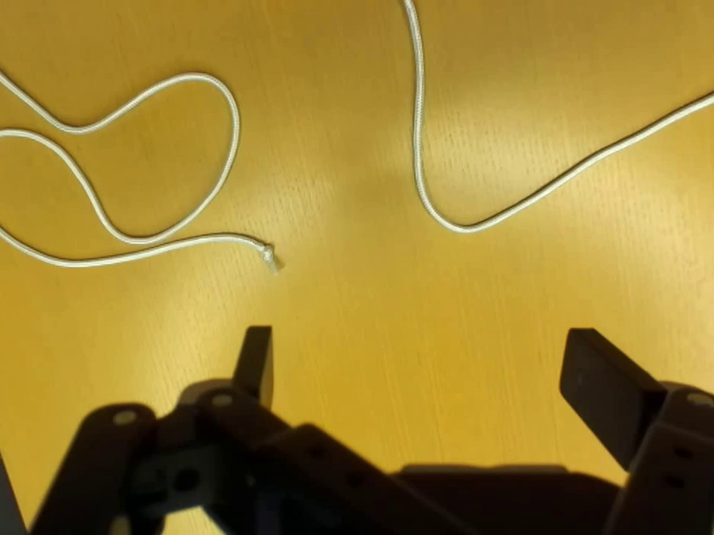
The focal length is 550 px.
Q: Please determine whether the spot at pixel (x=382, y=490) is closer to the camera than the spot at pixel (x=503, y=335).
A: Yes
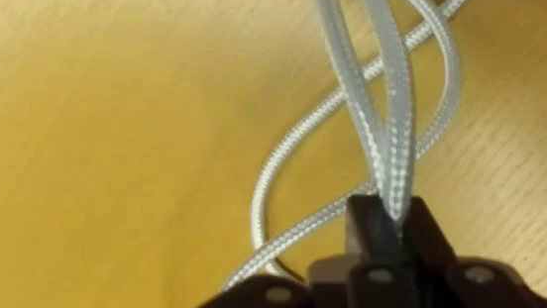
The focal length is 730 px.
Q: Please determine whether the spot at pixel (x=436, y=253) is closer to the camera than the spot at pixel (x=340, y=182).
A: Yes
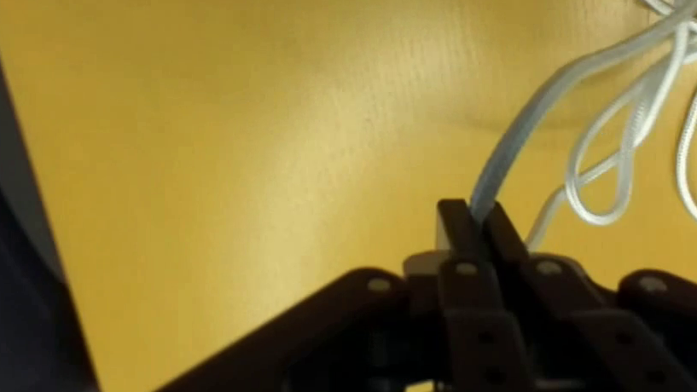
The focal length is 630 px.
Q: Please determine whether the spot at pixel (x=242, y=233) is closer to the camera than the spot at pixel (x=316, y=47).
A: No
